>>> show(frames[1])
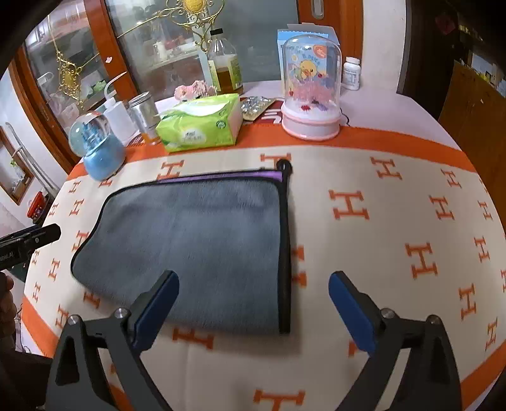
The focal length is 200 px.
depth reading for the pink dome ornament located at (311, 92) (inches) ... 9.5
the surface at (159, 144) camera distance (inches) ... 13.8
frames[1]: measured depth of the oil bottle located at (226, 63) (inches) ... 13.9
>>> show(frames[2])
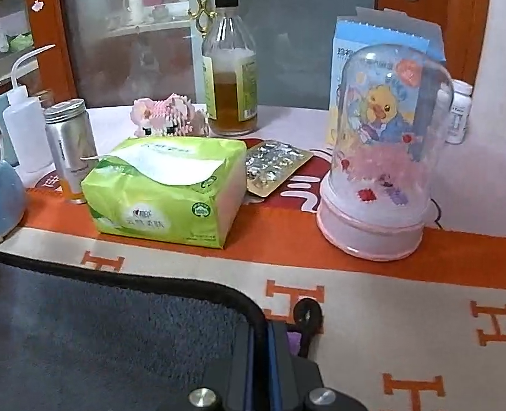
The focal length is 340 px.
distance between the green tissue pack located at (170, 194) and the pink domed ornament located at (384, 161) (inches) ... 6.7
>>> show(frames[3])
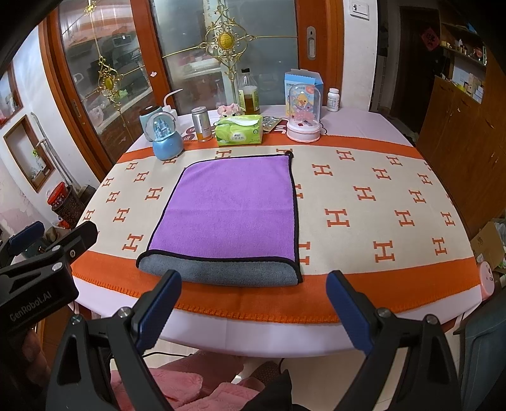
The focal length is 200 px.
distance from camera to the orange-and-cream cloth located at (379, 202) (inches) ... 14.8
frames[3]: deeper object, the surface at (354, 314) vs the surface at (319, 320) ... surface at (319, 320)
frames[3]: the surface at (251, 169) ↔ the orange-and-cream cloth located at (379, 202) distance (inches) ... 12.6
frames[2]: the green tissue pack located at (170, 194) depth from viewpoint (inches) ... 10.4
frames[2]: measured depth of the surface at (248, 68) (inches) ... 16.8
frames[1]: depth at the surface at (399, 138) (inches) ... 11.1
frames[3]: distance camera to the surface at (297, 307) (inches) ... 10.6
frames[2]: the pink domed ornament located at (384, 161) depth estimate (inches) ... 9.7
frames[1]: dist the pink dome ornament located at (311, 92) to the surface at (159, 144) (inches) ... 12.3
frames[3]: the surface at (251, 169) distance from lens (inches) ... 18.4
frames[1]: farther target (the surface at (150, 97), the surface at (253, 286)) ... surface at (150, 97)
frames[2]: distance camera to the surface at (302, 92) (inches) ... 24.2
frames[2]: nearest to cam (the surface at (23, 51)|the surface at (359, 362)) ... surface at (359, 362)
